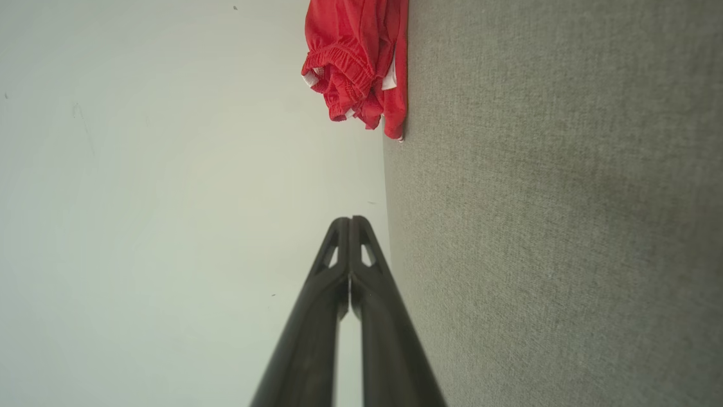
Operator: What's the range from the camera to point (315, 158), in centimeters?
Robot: 59.8 cm
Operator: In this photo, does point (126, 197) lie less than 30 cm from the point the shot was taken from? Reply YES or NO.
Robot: NO
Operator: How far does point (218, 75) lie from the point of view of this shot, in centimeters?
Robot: 53.6 cm
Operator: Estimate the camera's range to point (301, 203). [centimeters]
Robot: 62.0 cm
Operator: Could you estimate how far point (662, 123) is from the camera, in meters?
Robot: 0.091 m
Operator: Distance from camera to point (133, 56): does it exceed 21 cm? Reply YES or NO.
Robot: YES
